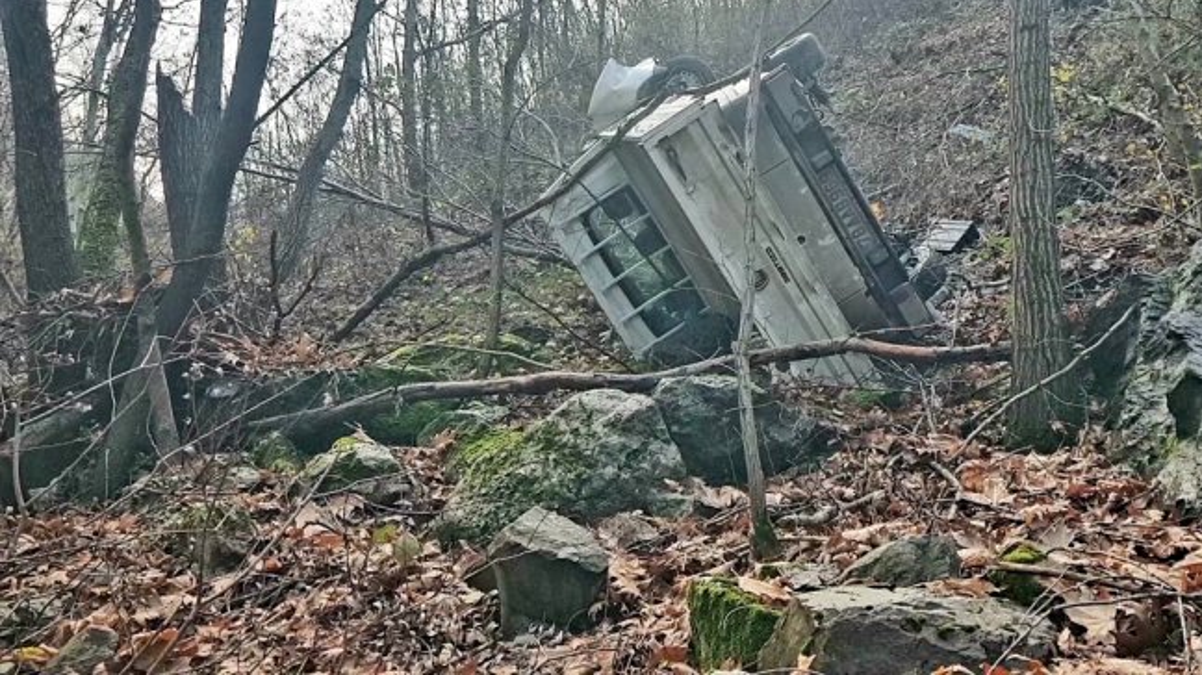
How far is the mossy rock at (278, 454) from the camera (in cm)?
744.1
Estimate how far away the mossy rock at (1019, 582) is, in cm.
367.0
